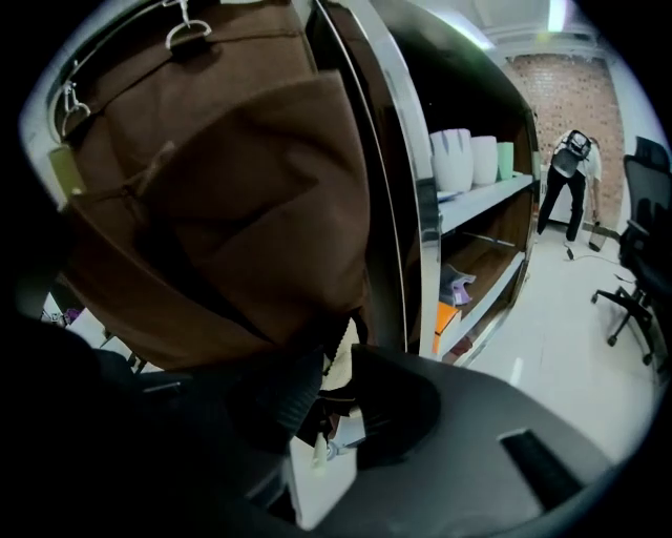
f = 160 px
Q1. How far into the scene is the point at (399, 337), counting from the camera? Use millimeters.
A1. 173 mm, roughly.

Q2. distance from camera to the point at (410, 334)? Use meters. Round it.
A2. About 0.16 m from the camera.

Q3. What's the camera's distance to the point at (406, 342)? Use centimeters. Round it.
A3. I'd say 17 cm.

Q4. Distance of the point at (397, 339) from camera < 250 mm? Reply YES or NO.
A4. YES

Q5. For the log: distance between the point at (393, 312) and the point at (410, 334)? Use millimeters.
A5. Just about 35 mm.

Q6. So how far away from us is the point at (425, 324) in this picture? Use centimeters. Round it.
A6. It's about 15 cm away.

